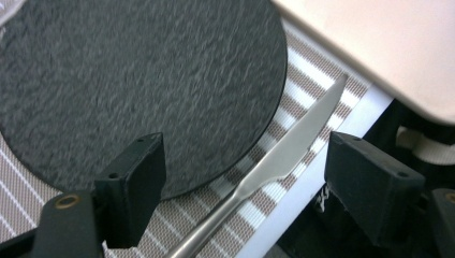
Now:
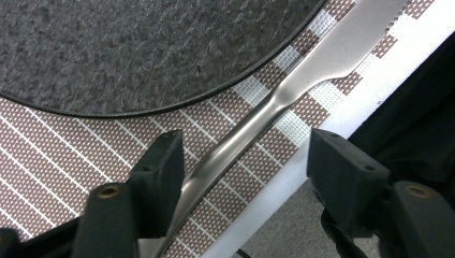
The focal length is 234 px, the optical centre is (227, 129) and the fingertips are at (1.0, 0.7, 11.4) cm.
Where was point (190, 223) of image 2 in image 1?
out of view
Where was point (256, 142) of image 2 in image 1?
[224, 224]
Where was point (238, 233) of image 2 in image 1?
out of view
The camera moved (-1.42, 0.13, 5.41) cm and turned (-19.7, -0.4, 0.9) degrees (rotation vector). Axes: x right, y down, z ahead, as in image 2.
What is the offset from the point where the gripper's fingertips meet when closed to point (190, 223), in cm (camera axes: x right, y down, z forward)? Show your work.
In image 1: out of view, so can't triangulate
Estimated depth ≈ 11.9 cm
Right of the camera = (x - centre x) * depth / focal length = (190 - 227) * 11.9 / 234 = -1.9 cm
Down from the camera = (y - centre y) * depth / focal length = (223 - 129) * 11.9 / 234 = 4.8 cm
Offset = (right, down, depth) - fingertips = (-1.9, 4.8, 11.9) - (1.0, 0.7, 11.4) = (-2.9, 4.1, 0.5) cm
Between the fingers? no
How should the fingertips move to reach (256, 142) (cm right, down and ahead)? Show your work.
In image 1: (224, 224)
Lens distortion: small
Without the rotation = (224, 224) rotated by (19.7, 0.4, -0.9) degrees = (227, 139)
Disparity in x = 227 - 256 = -29 px
Pixels from centre = 227 - 227 = 0 px
Depth = (focal length * move right - pixels from centre * move ahead) / disparity = (234 * (-1.42) - 0 * 5.41) / (-29) = (-332.28 - 0) / (-29) = -332.28 / (-29) = 11.5 cm
Right of the camera = (x - centre x) * depth / focal length = (256 - 227) * 11.5 / 234 = 1.4 cm
Down from the camera = (y - centre y) * depth / focal length = (142 - 129) * 11.5 / 234 = 0.6 cm
Offset = (right, down, depth) - fingertips = (1.4, 0.6, 11.5) - (1.0, 0.7, 11.4) = (0.4, -0.1, 0.1) cm
Between the fingers? yes
